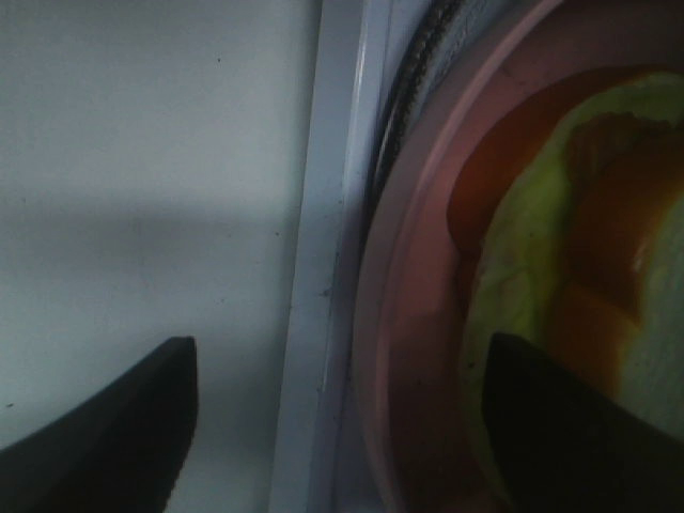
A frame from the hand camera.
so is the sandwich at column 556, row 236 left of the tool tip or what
No.

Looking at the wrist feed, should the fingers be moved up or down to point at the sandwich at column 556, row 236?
Up.

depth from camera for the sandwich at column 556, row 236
148mm.

